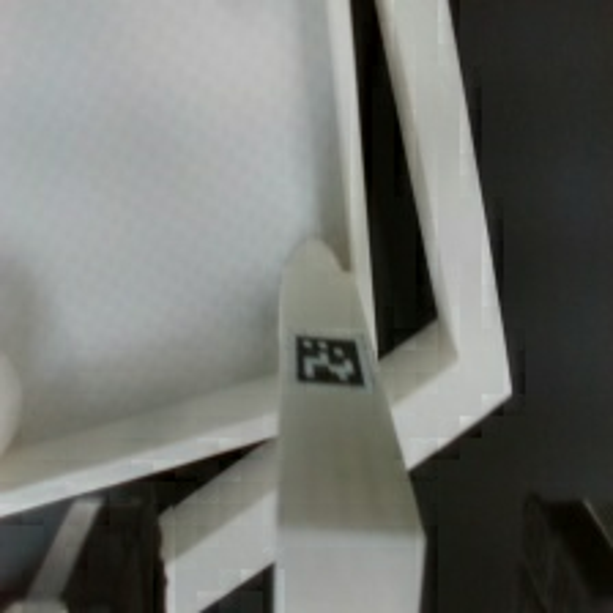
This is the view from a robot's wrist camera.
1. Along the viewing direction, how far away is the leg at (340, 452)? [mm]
103 mm
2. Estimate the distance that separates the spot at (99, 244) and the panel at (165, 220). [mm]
31 mm
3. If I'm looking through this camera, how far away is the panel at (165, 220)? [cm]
19.9 cm
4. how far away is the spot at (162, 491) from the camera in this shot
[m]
0.223 m
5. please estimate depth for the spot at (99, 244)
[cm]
20.0 cm
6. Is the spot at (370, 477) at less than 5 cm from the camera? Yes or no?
no
